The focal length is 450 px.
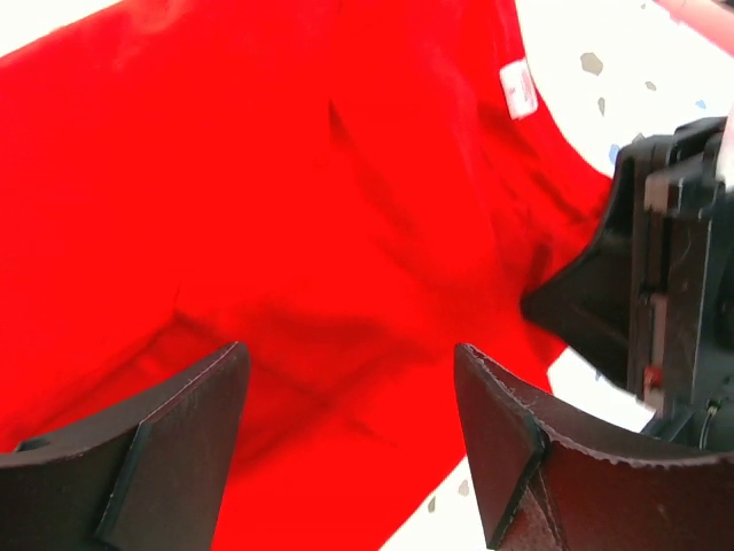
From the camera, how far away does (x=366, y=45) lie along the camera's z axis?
19.2 centimetres

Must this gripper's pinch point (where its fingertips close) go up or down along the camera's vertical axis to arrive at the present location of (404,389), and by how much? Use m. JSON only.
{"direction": "down", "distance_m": 0.028}

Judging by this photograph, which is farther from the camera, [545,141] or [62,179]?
[545,141]

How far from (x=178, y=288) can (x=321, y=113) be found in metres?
0.09

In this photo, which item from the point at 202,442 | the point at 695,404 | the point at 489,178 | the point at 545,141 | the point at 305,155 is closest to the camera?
the point at 202,442

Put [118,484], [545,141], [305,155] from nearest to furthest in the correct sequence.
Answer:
[118,484]
[305,155]
[545,141]

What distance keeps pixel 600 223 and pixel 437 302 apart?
0.254 ft

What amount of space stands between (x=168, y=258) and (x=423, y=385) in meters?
0.13

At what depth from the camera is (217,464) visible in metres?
0.12

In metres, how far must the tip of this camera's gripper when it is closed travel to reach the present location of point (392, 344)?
0.06

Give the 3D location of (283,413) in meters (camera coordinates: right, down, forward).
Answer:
(-0.039, 0.057, 0.190)

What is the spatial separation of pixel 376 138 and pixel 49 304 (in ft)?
0.45

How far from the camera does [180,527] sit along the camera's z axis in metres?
0.09

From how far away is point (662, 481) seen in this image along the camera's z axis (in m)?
0.04

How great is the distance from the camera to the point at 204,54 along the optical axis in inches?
6.70

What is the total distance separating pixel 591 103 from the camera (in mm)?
272

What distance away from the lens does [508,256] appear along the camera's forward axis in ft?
0.75

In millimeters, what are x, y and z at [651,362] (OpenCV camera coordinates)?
(101, 30, 161)

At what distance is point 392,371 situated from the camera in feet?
0.69

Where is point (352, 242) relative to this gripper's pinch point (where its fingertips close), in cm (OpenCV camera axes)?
(-0.2, -4.1, 5.1)

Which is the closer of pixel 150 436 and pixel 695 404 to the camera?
pixel 150 436

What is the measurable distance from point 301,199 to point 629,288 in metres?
0.14

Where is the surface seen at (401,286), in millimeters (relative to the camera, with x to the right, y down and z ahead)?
(13, 3, 207)

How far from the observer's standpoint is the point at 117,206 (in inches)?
6.28

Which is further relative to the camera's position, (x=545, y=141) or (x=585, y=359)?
(x=545, y=141)

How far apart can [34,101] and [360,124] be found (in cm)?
11.6

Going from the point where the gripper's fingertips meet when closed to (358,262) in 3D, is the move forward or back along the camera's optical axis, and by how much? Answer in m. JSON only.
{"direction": "forward", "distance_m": 0.053}
